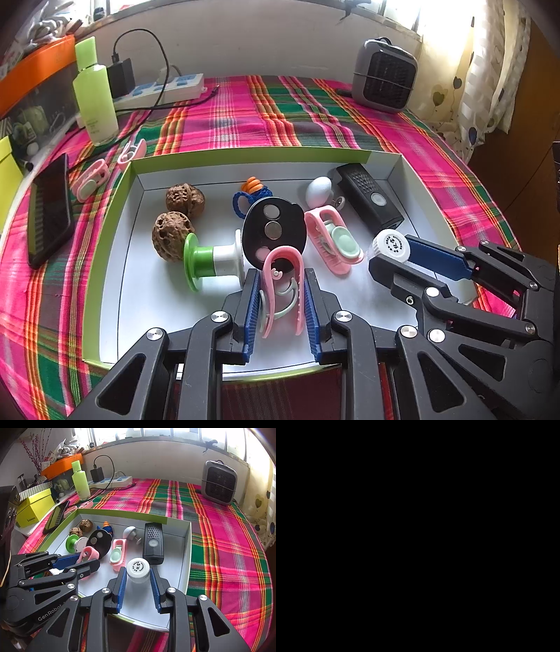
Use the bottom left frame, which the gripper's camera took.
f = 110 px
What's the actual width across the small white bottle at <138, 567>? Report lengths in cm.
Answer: 2.5 centimeters.
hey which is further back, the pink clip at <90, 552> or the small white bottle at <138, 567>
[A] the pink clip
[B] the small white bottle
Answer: A
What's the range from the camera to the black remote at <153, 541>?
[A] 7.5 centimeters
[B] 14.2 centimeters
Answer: B
